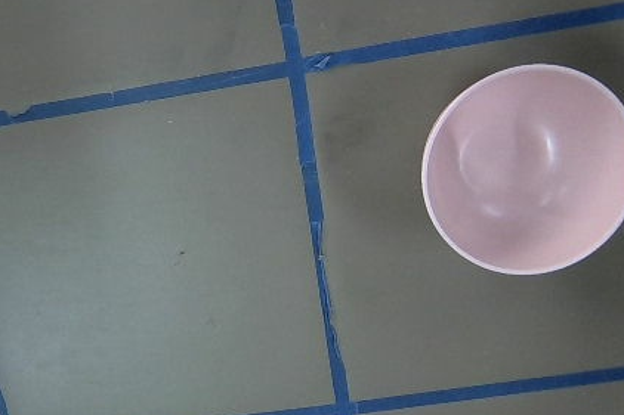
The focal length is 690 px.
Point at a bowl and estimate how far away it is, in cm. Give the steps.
Position in the image: (533, 154)
Edge pixels: (530, 65), (530, 273)
Apparent span = 273 - 65 = 208 px
Physical span ≈ 12.0 cm
Distance from the camera = focal length * physical span / apparent span = 690 * 12.0 / 208 = 39.8 cm
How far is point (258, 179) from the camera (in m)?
0.45
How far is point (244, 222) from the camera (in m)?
0.45
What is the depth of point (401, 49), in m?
0.42
